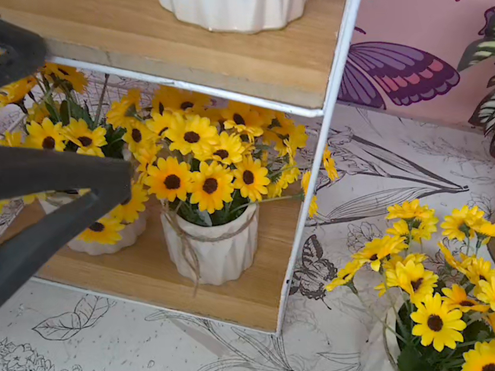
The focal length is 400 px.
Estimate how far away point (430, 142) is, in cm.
59.7
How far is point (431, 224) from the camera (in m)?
0.37
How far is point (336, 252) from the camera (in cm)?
45.8
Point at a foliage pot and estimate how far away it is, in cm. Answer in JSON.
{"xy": [212, 253], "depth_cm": 35.6}
